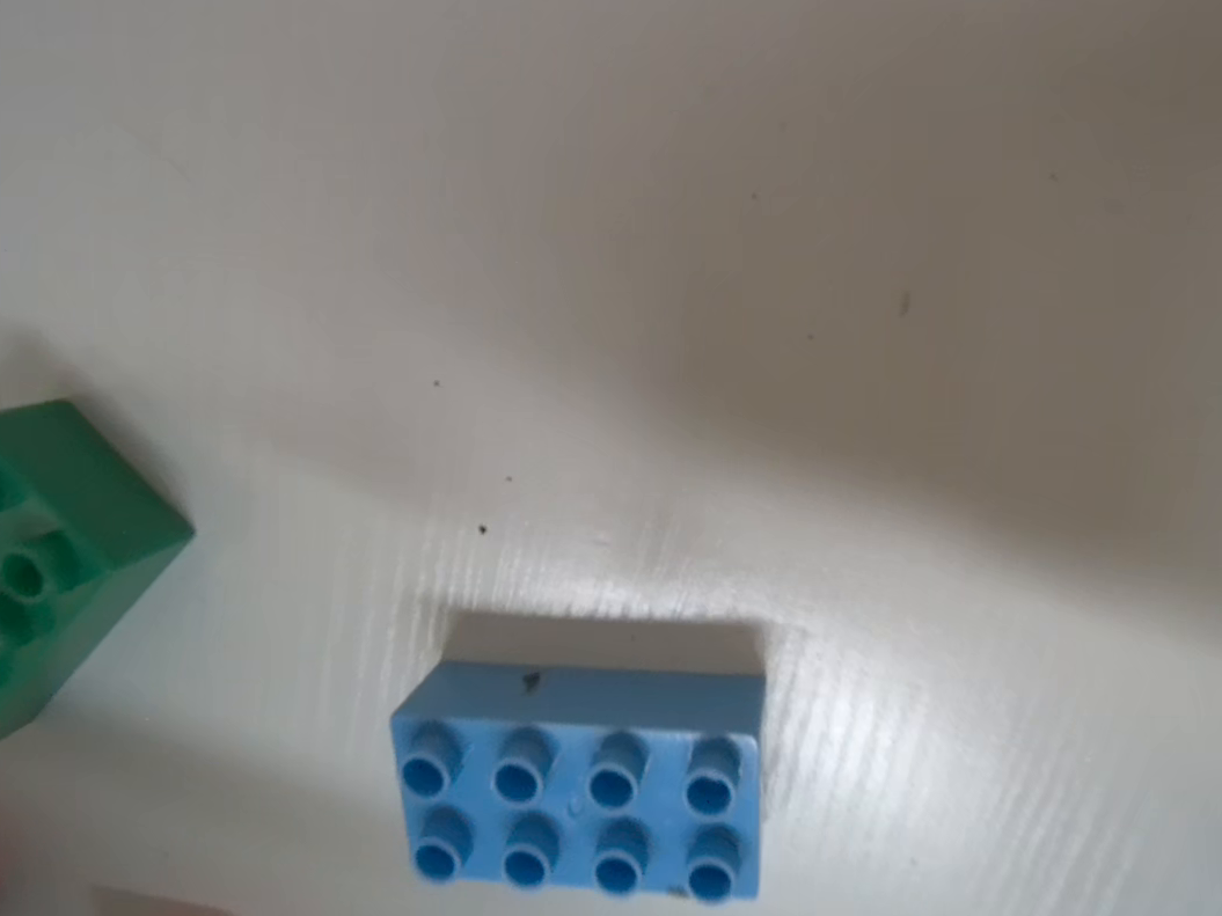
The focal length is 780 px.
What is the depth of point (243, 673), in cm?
15.1
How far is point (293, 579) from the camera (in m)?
0.145
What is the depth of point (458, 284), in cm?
12.7
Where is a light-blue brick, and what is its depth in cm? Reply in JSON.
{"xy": [579, 797], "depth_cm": 13.3}
